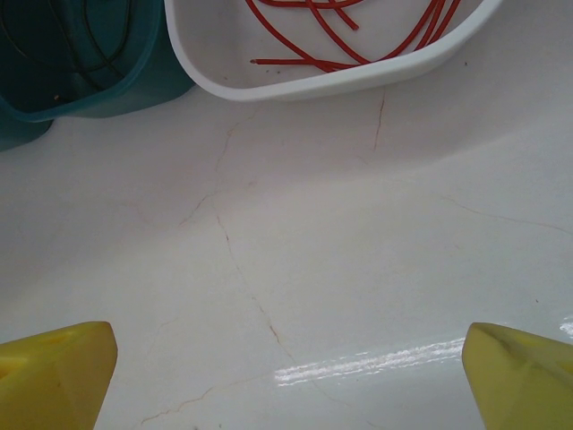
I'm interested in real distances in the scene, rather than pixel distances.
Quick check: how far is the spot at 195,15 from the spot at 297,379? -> 9.5 inches
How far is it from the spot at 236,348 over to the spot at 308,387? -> 2.4 inches
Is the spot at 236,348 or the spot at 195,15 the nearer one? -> The spot at 195,15
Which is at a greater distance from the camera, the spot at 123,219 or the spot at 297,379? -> The spot at 123,219
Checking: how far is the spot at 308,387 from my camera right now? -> 9.6 inches
